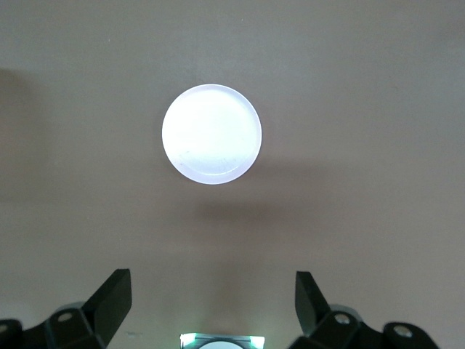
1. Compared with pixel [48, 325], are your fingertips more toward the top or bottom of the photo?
top
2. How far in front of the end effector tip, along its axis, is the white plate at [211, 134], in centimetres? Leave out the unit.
38.3
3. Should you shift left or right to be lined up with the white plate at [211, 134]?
left
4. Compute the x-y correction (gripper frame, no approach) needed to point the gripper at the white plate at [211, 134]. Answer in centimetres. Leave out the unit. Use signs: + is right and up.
-2.8, 9.3
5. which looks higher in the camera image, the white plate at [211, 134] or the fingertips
the white plate at [211, 134]
